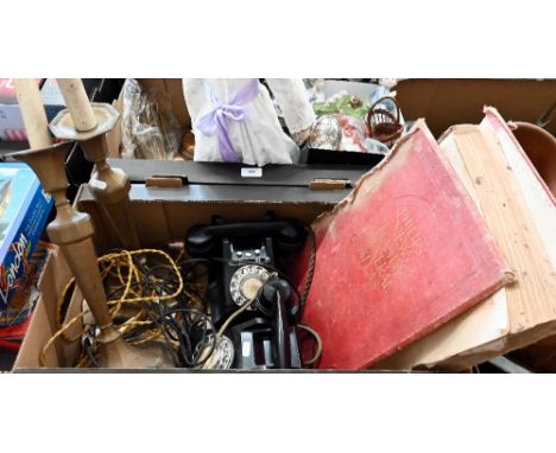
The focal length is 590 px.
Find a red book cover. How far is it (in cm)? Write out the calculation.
Location: (398, 256)
Endpoints: (332, 368), (450, 168)
Span in the image = sqrt((450 - 332)^2 + (368 - 168)^2) = 232 px
True span ≈ 32.4 cm
Depth = focal length * true span / span in the image = 590 * 32.4 / 232 = 82.4 cm
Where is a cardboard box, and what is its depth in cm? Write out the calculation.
Location: (178, 217)
Endpoints: (14, 364), (364, 167)
Span in the image = sqrt((364 - 14)^2 + (364 - 167)^2) = 402 px
True span ≈ 66.0 cm
Depth = focal length * true span / span in the image = 590 * 66.0 / 402 = 96.9 cm
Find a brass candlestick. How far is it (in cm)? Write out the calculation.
Location: (75, 235)
Endpoints: (16, 85), (127, 368)
Span in the image = sqrt((127 - 16)^2 + (368 - 85)^2) = 304 px
True span ≈ 37.4 cm
Depth = focal length * true span / span in the image = 590 * 37.4 / 304 = 72.6 cm
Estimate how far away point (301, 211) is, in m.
1.000
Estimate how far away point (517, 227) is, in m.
0.703
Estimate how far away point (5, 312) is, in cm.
87.1
